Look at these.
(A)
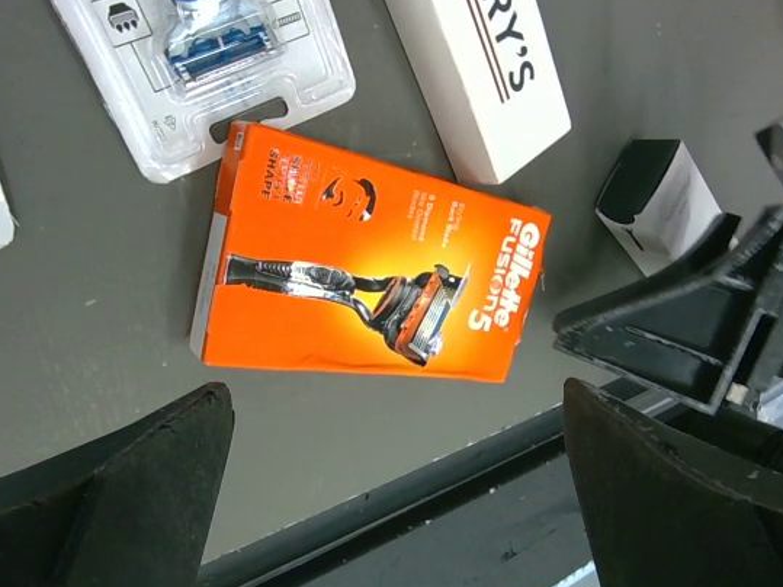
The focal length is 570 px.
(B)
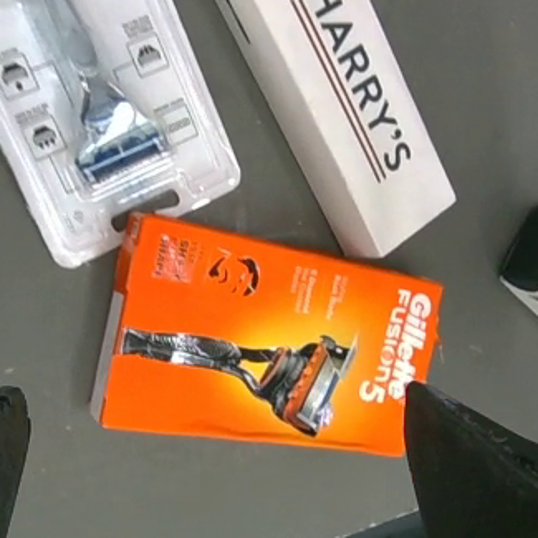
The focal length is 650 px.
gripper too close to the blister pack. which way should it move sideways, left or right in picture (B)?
Right
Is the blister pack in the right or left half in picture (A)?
Left
